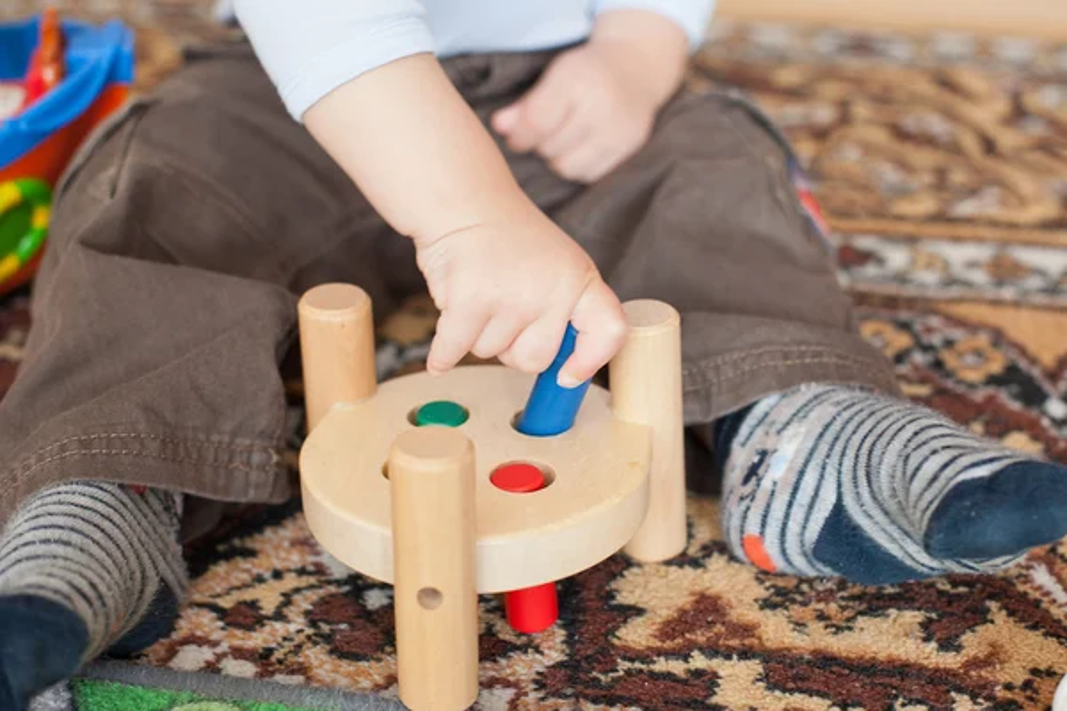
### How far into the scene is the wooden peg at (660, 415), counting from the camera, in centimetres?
about 72.7 cm

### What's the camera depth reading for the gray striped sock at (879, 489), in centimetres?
about 71.3 cm

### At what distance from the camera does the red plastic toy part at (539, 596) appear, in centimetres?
about 72.1 cm

